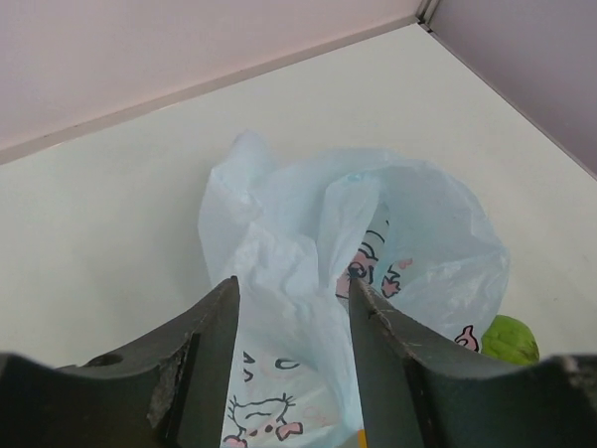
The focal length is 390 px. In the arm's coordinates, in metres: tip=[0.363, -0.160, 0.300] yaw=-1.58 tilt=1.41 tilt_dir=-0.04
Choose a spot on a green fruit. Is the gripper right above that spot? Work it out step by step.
Green fruit: at (509, 342)
Spot straight below the gripper: (247, 399)
Error right in the picture ≈ 0.237 m
Error up in the picture ≈ 0.039 m
Picture right, in the arm's axes = (cos(yaw), sin(yaw)) = (cos(-1.58), sin(-1.58)) = (-0.009, -1.000)
Picture up, in the arm's axes = (-sin(yaw), cos(yaw)) = (1.000, -0.009)
Move = error right * picture right + error up * picture up = 0.237 * (-0.009, -1.000) + 0.039 * (1.000, -0.009) = (0.037, -0.237) m
Target = tip + move = (0.363, -0.160) + (0.037, -0.237) = (0.400, -0.397) m
Distance to move = sqrt(0.037^2 + (-0.237)^2) = 0.240 m
Lined up (within 0.02 m)? 0.240 >= 0.02, so no
